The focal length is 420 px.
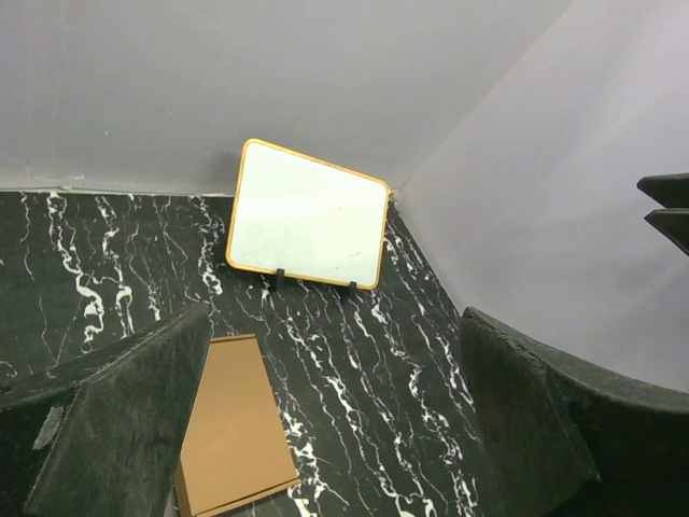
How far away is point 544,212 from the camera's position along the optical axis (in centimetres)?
85.0

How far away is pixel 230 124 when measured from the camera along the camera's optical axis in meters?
0.688

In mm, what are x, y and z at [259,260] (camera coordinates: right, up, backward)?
(-123, 2, -681)

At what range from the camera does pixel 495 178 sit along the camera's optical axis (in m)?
0.924

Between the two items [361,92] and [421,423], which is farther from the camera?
[361,92]

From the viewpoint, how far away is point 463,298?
3.274 ft

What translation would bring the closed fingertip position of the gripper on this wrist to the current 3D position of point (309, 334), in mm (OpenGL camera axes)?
(-43, -101, -543)

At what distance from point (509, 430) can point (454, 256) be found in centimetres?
94.2

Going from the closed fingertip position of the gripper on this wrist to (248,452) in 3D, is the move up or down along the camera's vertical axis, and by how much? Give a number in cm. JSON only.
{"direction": "down", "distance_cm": 21.0}

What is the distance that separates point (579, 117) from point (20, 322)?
948 mm

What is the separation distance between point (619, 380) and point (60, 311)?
1.921ft

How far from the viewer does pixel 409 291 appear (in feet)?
2.946

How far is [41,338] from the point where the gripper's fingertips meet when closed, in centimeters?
48.5

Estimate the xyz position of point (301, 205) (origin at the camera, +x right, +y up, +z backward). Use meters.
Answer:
(-0.059, 0.096, -0.723)

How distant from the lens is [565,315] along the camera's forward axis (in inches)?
32.67

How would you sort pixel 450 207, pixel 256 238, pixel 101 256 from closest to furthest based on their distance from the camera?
pixel 101 256, pixel 256 238, pixel 450 207

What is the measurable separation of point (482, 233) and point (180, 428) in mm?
918

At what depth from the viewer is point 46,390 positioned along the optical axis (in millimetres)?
73

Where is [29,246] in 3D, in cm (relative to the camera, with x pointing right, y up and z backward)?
(-39.8, 2.0, -54.0)

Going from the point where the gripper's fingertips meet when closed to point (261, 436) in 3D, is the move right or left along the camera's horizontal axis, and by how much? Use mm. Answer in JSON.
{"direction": "left", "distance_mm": 92}

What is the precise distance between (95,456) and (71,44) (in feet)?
1.850

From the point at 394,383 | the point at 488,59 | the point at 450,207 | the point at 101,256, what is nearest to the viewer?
the point at 101,256

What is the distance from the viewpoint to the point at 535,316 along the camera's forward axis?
874 millimetres

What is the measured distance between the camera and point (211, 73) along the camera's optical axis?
0.598 m

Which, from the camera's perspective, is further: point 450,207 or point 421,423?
point 450,207

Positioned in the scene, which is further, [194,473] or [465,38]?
[465,38]

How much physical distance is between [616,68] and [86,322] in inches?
37.09
